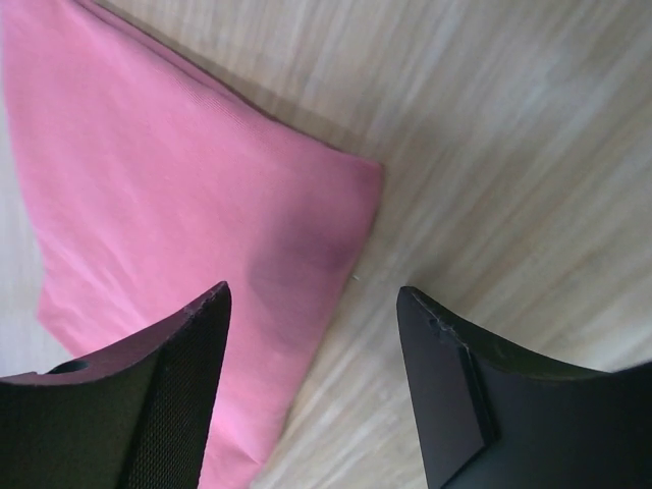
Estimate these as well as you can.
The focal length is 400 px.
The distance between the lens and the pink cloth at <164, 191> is 180 mm.
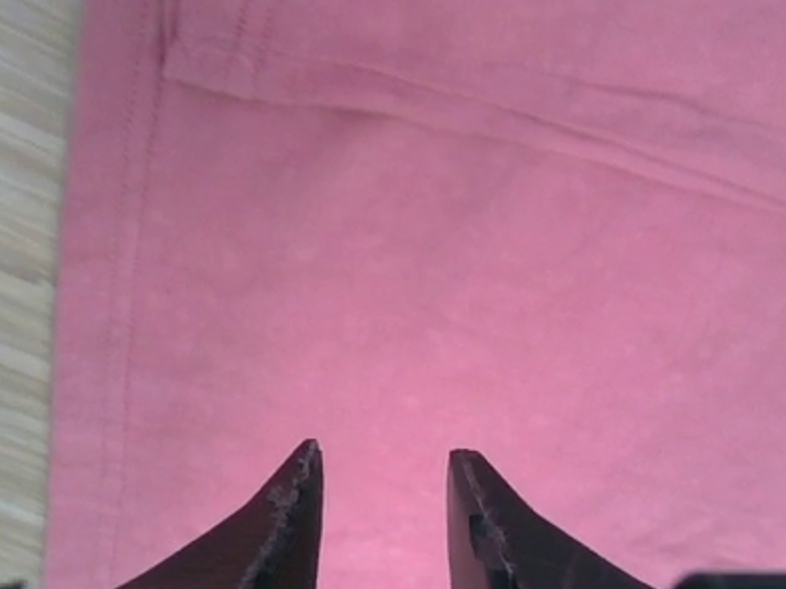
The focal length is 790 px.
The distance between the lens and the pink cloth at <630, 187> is 207 mm.
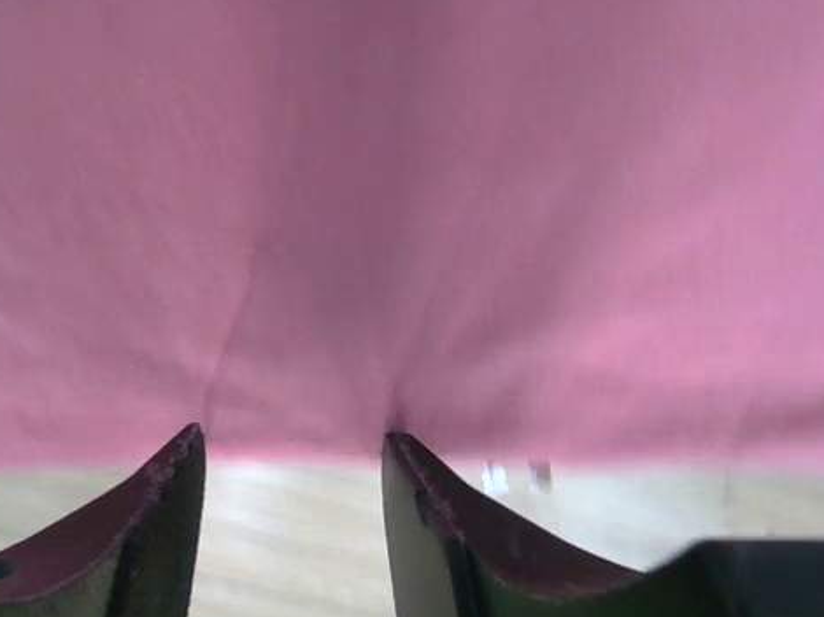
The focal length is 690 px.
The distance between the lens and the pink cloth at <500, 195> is 115 mm.
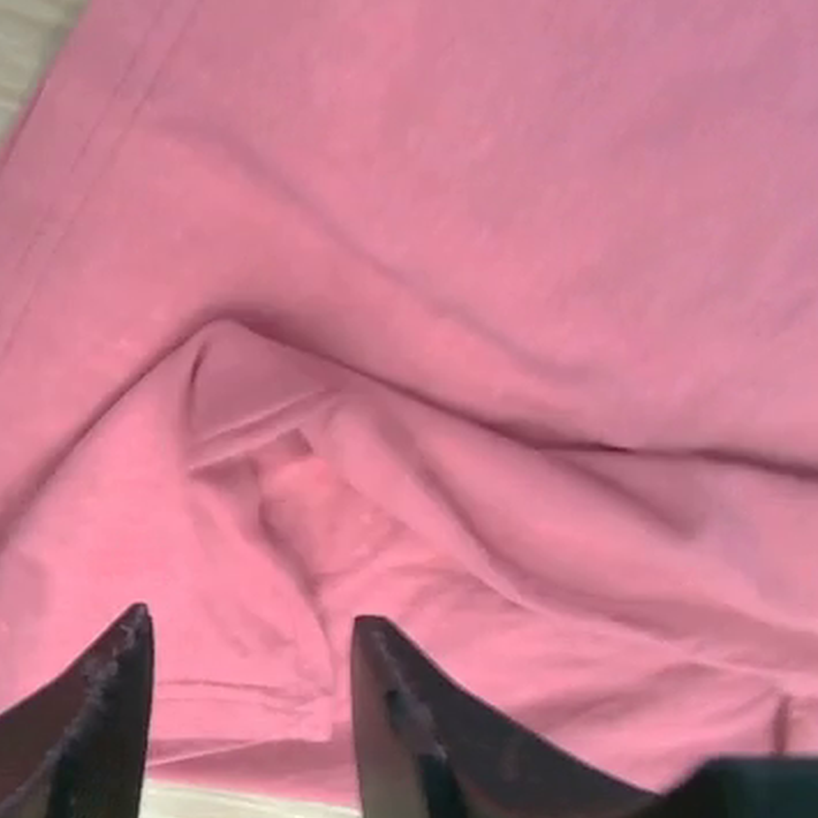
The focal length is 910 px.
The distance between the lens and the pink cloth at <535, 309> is 250 mm.
